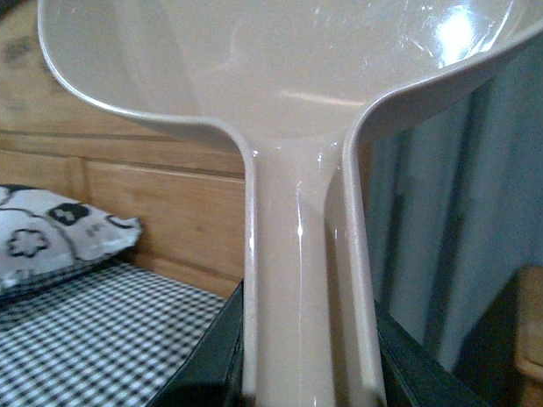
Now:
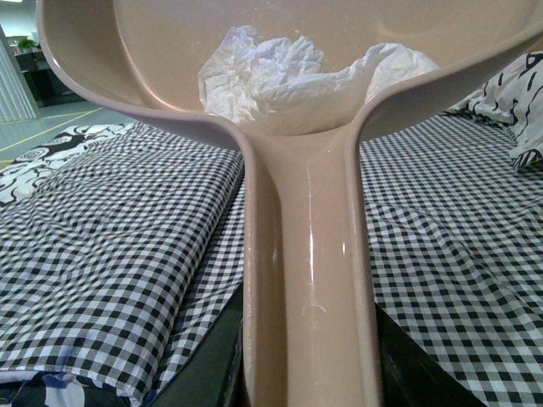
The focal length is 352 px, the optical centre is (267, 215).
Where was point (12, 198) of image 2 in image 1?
out of view
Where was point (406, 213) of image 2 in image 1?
hidden
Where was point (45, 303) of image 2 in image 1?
out of view
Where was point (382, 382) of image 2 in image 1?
on the gripper
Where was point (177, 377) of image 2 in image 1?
on the gripper
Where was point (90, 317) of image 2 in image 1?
out of view
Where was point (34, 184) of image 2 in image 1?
out of view
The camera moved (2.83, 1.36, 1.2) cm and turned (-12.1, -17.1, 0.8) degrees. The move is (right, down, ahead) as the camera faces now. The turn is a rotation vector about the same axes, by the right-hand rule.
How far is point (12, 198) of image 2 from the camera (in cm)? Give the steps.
In image 1: out of view, so can't triangulate
Estimated depth ≈ 93.3 cm
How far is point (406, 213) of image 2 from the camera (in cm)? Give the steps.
In image 1: hidden, so can't triangulate
Estimated depth ≈ 67.6 cm
